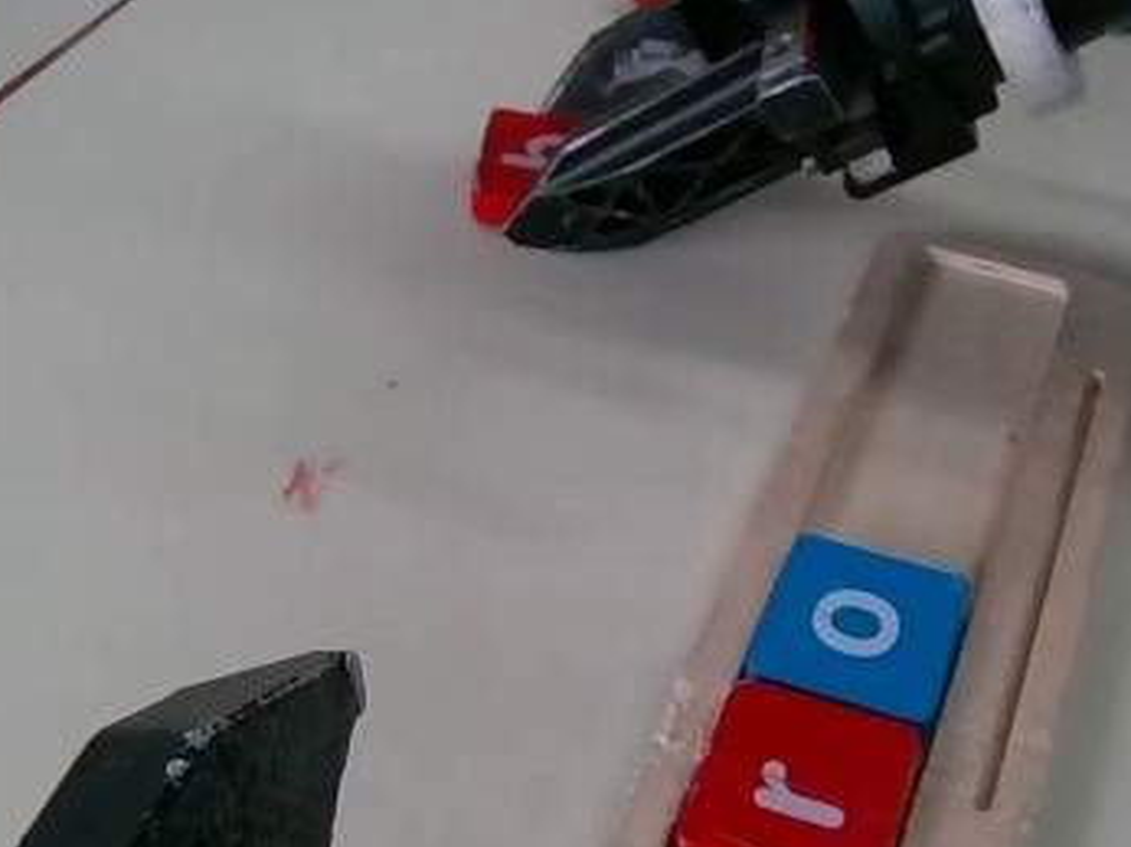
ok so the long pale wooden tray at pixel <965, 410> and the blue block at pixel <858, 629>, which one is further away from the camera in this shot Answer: Of the pair the long pale wooden tray at pixel <965, 410> and the blue block at pixel <858, 629>, the one farther out is the long pale wooden tray.
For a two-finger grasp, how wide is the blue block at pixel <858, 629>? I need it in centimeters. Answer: The true width of the blue block at pixel <858, 629> is 3.1 cm.
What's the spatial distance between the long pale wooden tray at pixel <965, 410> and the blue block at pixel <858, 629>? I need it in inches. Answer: The 3D distance between the long pale wooden tray at pixel <965, 410> and the blue block at pixel <858, 629> comes to 2.6 in.
